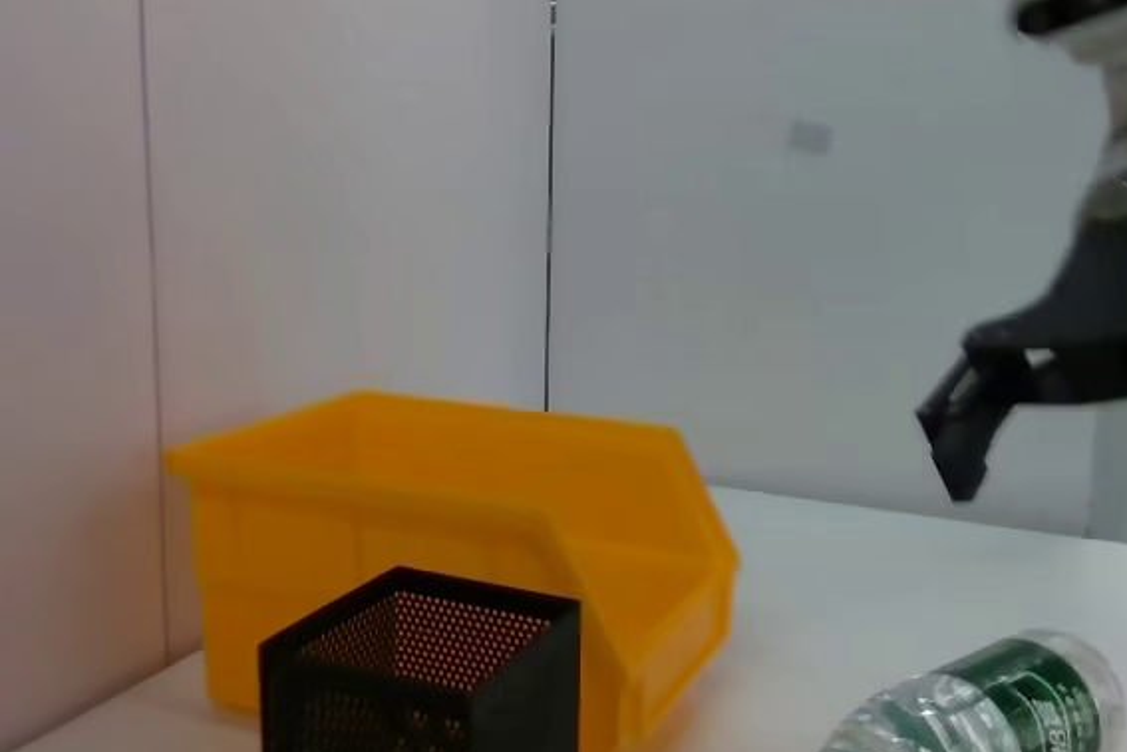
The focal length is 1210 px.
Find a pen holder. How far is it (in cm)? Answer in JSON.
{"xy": [422, 697], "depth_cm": 33.0}
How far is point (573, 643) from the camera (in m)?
0.382
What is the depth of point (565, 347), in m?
0.939
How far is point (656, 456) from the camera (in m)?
0.565
